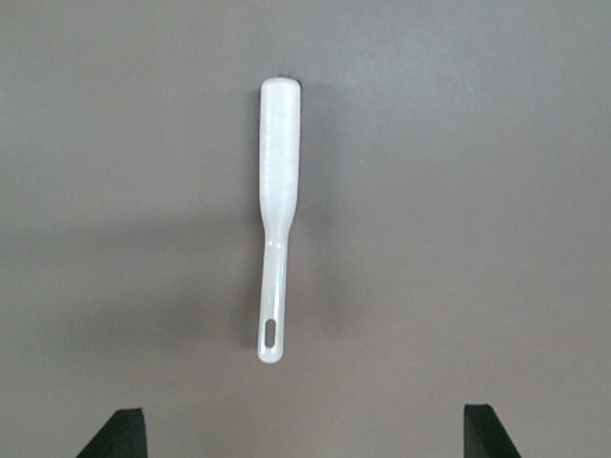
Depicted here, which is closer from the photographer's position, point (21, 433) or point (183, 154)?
point (183, 154)

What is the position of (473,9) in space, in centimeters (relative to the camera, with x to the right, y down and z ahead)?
(17.4, -22.8, 54.4)

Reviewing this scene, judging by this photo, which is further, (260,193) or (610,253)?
(610,253)

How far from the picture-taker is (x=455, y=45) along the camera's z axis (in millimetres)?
550

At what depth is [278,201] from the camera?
1.757ft

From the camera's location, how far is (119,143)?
0.58 metres

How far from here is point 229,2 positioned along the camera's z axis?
54.9cm

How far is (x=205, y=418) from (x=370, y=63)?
0.44 metres

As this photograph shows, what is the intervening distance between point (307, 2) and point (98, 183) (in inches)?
11.44

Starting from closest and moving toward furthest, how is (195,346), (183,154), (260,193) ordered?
(260,193) → (183,154) → (195,346)

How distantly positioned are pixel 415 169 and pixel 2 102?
0.44 metres

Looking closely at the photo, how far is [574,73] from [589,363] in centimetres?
33.3

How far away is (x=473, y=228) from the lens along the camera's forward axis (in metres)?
0.59

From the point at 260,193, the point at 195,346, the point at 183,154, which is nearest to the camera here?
the point at 260,193

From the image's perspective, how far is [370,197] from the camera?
583mm

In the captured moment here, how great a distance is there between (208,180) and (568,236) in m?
0.40

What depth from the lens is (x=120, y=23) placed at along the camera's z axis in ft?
1.82

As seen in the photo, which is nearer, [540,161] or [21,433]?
[540,161]

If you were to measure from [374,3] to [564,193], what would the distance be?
0.951 ft

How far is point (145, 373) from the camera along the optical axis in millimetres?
625

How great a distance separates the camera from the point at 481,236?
58.7 centimetres

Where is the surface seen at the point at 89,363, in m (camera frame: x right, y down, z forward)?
(-0.241, 0.151, 0.625)

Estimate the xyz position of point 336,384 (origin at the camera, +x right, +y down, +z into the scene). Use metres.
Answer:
(0.037, 0.179, 0.623)
